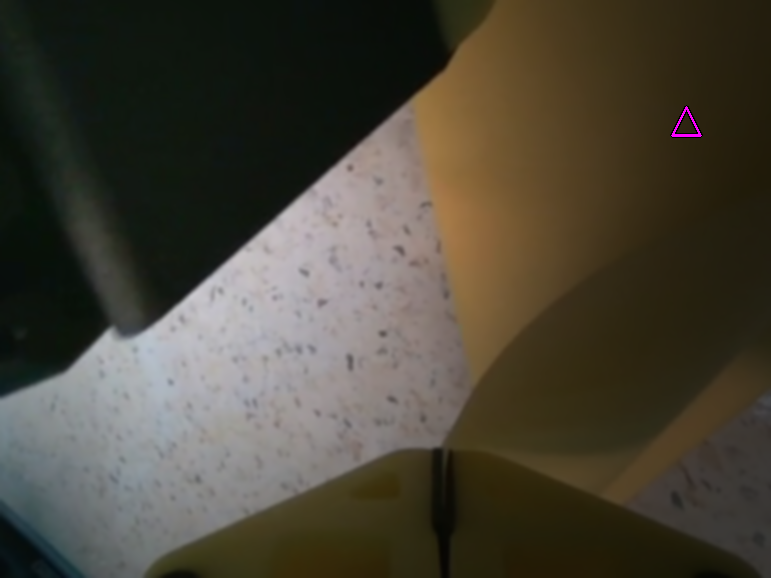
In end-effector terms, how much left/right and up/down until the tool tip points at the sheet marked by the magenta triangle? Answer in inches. 1.3 inches right, then 1.5 inches up
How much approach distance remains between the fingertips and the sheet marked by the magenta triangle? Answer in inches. approximately 1.1 inches
